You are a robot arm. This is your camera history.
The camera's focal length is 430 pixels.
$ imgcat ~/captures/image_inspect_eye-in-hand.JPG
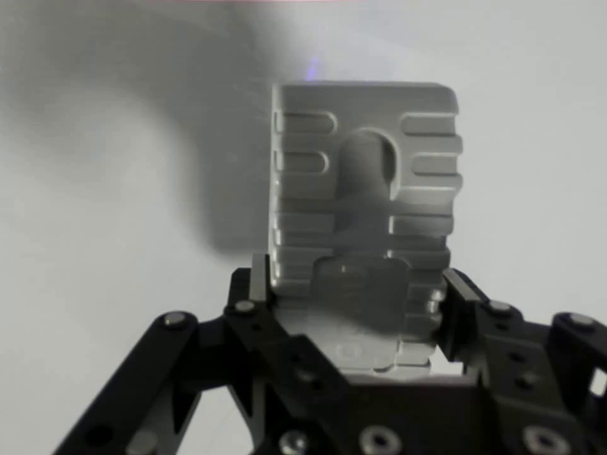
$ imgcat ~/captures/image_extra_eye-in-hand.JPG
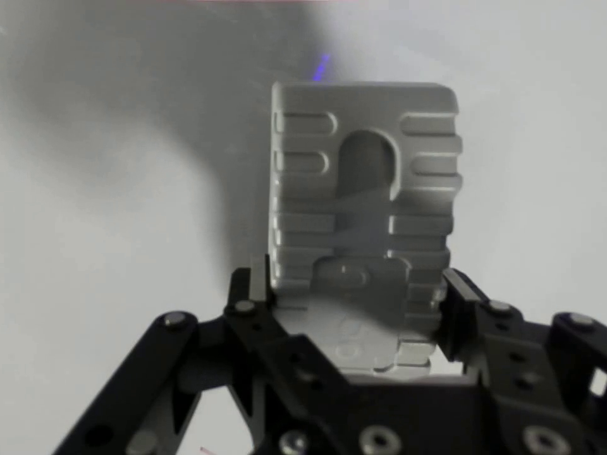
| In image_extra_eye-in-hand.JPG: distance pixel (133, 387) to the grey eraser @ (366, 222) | 8.1 cm. |
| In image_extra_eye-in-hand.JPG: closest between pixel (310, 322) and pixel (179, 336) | Pixel (179, 336). |
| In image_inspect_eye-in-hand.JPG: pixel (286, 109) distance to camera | 12.7 cm. |
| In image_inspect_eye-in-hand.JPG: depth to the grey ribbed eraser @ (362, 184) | 13.4 cm. |
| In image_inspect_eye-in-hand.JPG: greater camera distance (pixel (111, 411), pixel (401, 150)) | Pixel (401, 150). |
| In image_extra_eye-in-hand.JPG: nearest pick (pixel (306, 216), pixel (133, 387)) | Pixel (133, 387). |
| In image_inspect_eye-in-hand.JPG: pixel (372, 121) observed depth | 13.0 cm. |
